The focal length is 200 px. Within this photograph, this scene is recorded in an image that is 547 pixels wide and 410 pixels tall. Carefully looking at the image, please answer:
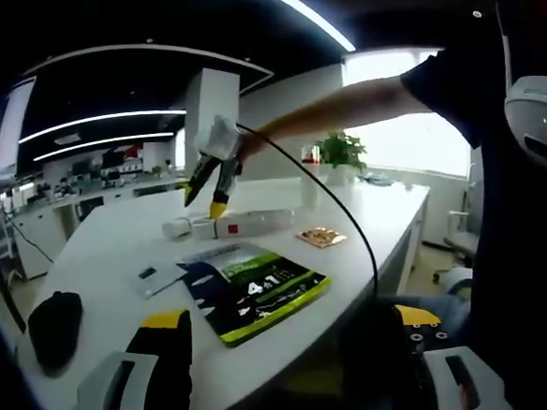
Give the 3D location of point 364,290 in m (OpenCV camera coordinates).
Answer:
(0.090, 0.084, 0.169)

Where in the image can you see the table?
(288, 196)

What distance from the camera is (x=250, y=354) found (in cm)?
10.1

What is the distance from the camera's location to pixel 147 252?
25.5cm

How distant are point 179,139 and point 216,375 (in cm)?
576.7

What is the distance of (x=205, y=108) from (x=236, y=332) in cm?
313.9

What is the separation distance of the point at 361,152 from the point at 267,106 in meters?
2.762

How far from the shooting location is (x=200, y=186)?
0.394 metres

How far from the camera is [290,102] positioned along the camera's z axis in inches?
117.59

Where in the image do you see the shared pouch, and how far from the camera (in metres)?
(255, 289), 0.172 metres

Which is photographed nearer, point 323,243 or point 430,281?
point 323,243

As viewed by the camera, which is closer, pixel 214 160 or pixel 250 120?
pixel 214 160

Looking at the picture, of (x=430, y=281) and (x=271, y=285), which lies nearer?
(x=271, y=285)

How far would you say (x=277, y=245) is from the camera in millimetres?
281

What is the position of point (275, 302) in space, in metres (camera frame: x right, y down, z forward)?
(0.001, 0.081, 0.151)

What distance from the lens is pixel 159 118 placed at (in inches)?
172.35

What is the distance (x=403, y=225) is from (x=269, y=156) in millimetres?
3202

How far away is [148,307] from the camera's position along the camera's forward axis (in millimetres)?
138

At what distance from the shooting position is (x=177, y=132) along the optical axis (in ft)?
16.064
